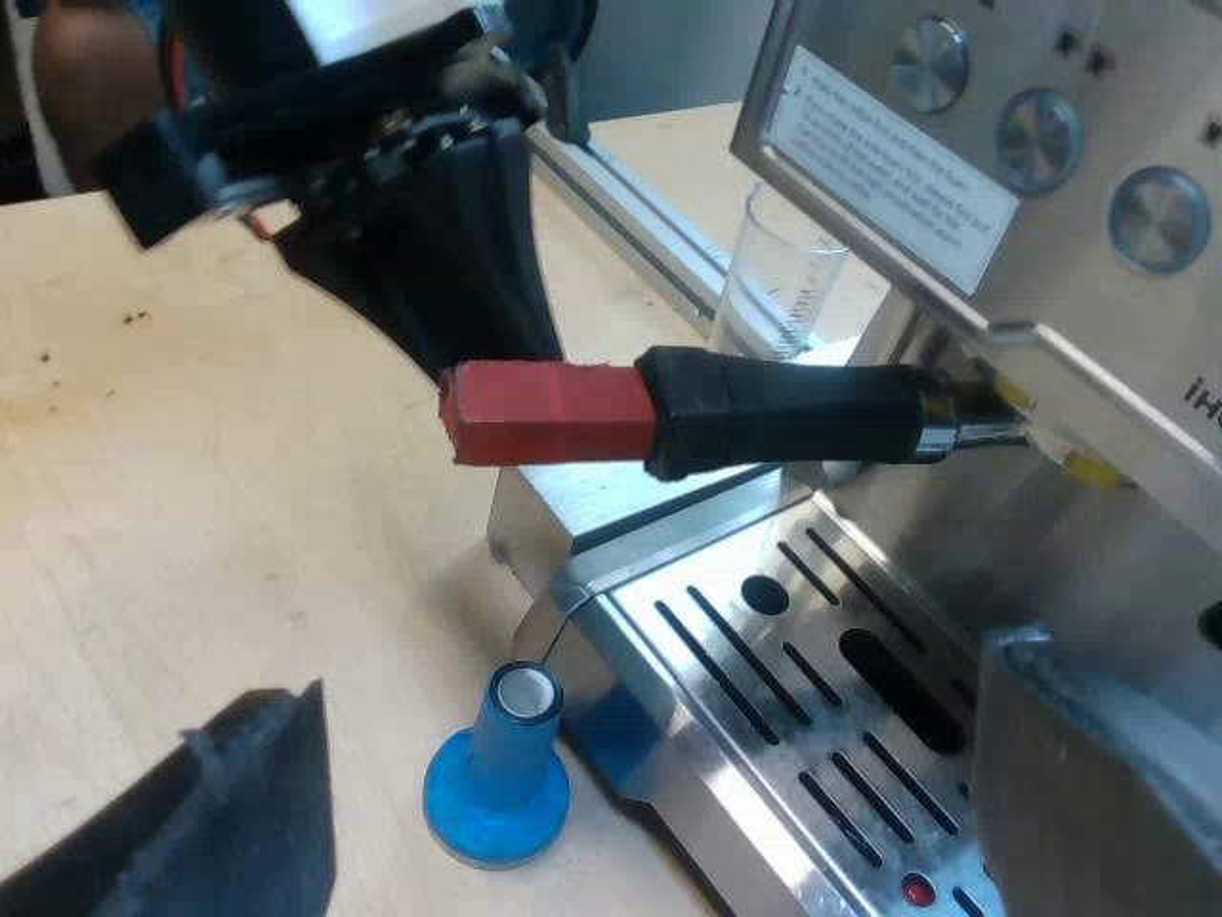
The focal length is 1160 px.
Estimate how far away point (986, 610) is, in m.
0.428
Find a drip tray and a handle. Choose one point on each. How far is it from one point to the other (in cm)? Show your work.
Drip tray: at (820, 650), depth: about 41.9 cm
Handle: at (785, 411), depth: about 27.7 cm
Offset in the image plane: about 8.4 cm
Depth offset = 41.9 - 27.7 = 14.2 cm
Total distance = sqrt(offset in the image plane^2 + depth offset^2) = sqrt(8.4^2 + 14.2^2) = 16.5 cm
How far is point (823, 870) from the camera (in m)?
0.358
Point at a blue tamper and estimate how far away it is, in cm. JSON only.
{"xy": [501, 763], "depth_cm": 37.1}
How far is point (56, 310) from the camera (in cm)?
53.2
